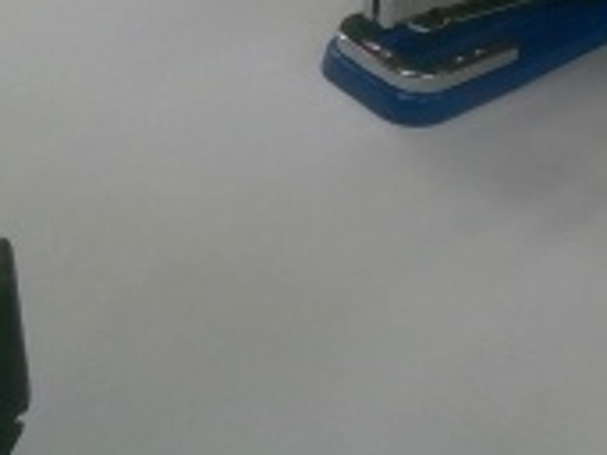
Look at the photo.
I'd like the distance from the camera to the stapler at (534, 37). Measure in mm. The depth of the stapler at (534, 37) is 276 mm.
What's the as-the-crow-flies distance from the stapler at (534, 37) to point (381, 332) (mm)? Going straight from the stapler at (534, 37) to point (381, 332) covers 144 mm.
Answer this for the image: point (466, 51) closer to the camera than point (51, 442)? No.
How far is point (381, 332) from where the picture was taken (mm)? The distance from the camera to point (381, 332) is 188 mm.
Which of these two is further from the camera: point (459, 442), point (331, 168)? Comparing how far point (459, 442) and point (331, 168) are from the camera, the farther is point (331, 168).
